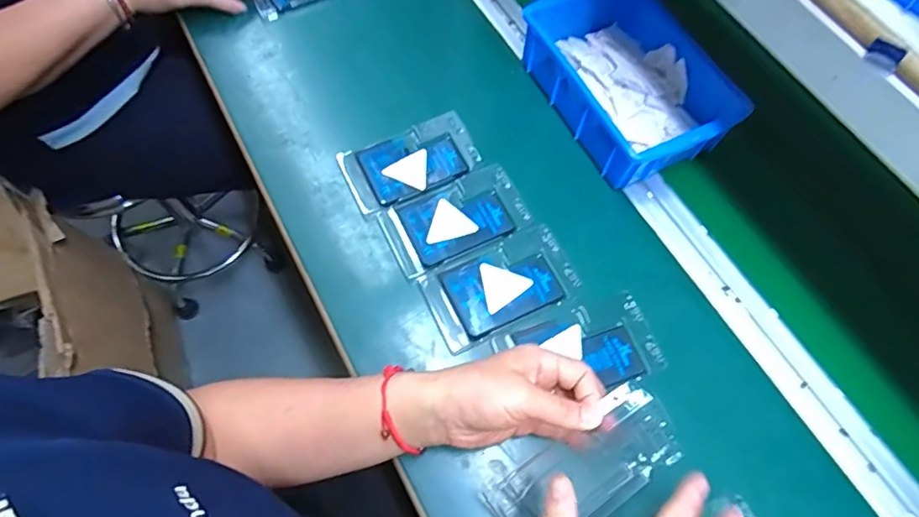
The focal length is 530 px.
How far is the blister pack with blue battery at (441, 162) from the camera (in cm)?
51.4
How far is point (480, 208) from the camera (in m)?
0.483
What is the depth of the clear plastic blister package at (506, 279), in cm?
46.3
